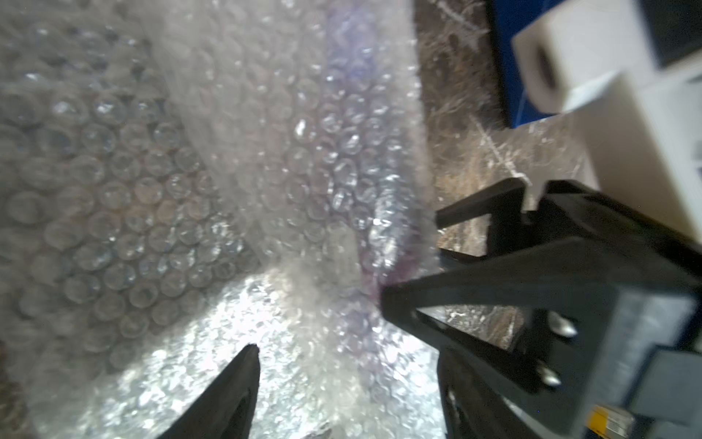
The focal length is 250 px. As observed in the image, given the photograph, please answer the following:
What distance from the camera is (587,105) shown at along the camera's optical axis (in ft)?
0.30

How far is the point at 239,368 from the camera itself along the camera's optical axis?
0.261ft

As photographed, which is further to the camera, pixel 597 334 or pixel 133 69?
pixel 133 69

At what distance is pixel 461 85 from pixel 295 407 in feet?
0.87

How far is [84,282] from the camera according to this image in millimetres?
91

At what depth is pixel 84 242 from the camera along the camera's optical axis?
0.09 meters

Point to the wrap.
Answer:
(304,191)

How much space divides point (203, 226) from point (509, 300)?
12.7 centimetres

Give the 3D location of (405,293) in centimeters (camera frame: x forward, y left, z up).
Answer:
(10.5, -2.5, -2.9)

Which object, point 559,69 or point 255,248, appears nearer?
point 559,69

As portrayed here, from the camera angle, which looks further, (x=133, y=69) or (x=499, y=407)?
(x=133, y=69)

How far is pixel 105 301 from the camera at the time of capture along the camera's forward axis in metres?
0.10

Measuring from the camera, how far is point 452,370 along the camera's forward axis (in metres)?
0.08

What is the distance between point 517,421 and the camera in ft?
0.20

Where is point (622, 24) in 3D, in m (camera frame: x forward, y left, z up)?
(0.070, -0.078, 0.052)

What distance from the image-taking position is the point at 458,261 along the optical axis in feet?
0.53

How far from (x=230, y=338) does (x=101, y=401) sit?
48 millimetres

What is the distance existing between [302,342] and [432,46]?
0.22m
